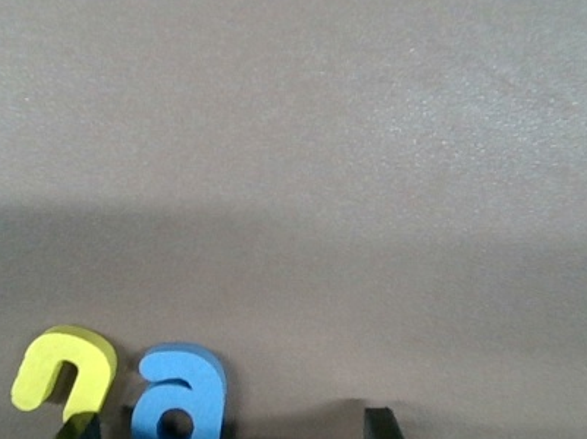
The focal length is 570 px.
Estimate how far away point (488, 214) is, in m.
0.155
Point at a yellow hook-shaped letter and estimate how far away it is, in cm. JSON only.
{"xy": [78, 346], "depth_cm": 14.7}
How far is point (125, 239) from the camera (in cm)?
15.5
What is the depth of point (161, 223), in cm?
15.5
